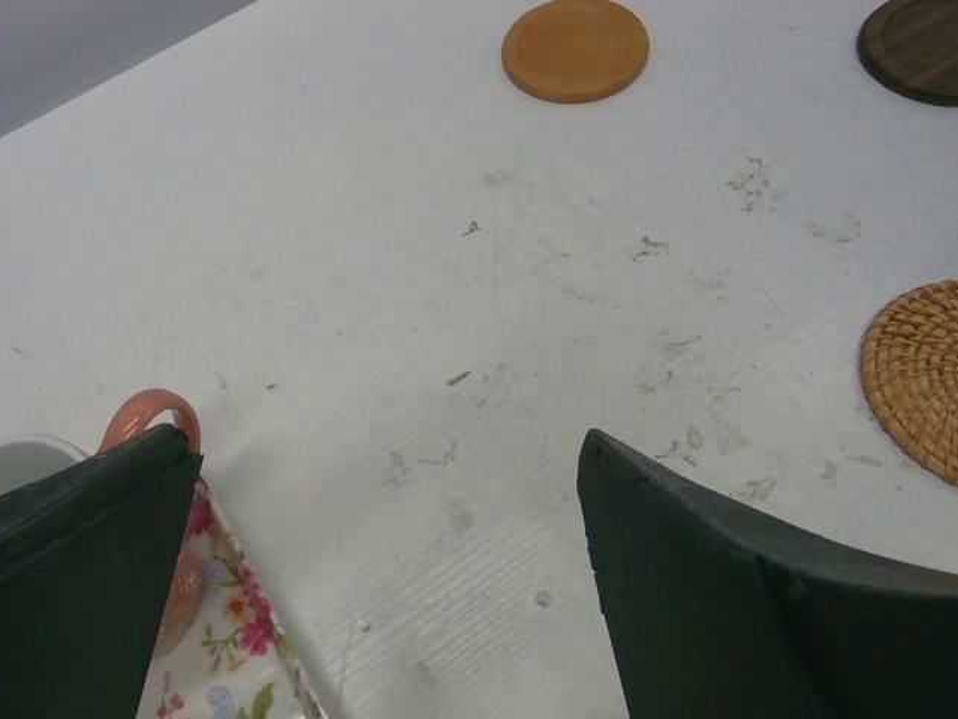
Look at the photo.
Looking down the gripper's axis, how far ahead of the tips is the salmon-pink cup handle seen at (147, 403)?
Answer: ~2.6 inches.
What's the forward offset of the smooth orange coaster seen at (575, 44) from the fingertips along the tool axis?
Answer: ~13.2 inches.
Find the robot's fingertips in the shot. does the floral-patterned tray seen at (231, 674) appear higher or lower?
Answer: Lower.
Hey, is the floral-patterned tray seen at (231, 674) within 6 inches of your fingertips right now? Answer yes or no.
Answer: No.
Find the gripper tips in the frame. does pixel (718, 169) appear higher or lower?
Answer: Higher.
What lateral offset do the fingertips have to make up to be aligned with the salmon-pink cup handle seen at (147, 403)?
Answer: Left 3.7 inches.
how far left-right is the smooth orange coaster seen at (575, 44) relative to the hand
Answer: Right 4.4 inches.
